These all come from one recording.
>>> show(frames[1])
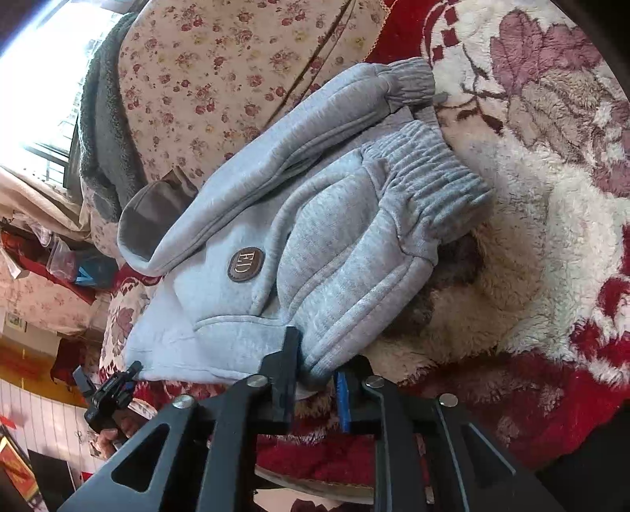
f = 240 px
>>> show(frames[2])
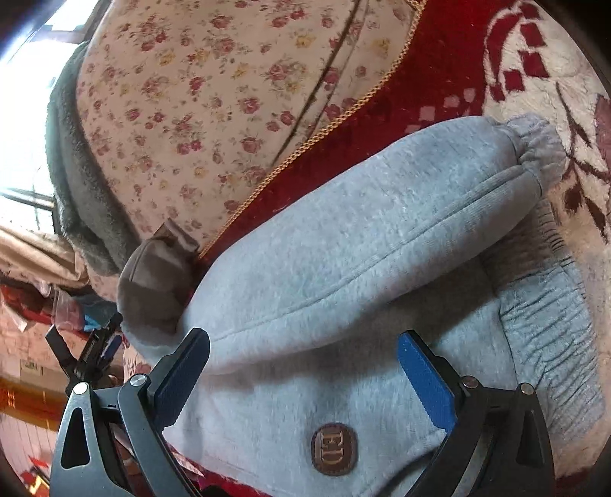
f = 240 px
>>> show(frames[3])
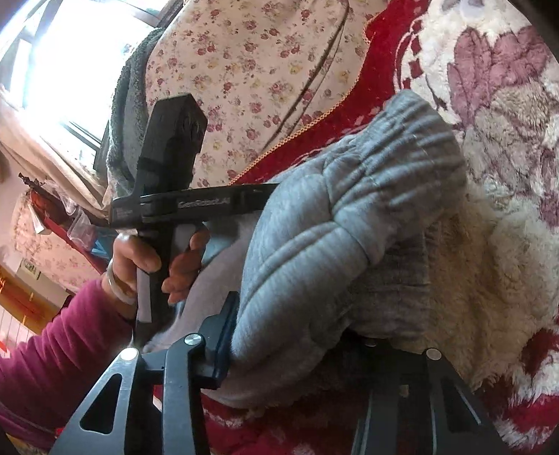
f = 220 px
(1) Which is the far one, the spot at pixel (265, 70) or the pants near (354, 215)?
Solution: The spot at pixel (265, 70).
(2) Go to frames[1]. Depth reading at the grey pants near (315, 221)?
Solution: 11.5 cm.
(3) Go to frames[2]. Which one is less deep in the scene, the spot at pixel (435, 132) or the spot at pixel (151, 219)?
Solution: The spot at pixel (435, 132).
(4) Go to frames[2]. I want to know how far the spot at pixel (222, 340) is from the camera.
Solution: 18.2 cm.
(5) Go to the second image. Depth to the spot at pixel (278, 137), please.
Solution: 29.0 cm.
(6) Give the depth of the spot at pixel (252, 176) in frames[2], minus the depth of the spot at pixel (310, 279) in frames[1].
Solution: 22.1 cm.
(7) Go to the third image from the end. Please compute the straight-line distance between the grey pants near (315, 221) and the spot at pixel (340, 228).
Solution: 1.4 cm.
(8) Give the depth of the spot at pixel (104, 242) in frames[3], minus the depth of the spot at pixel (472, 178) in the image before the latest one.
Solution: 94.4 cm.
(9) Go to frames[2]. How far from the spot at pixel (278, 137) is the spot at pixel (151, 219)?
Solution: 34.5 cm.
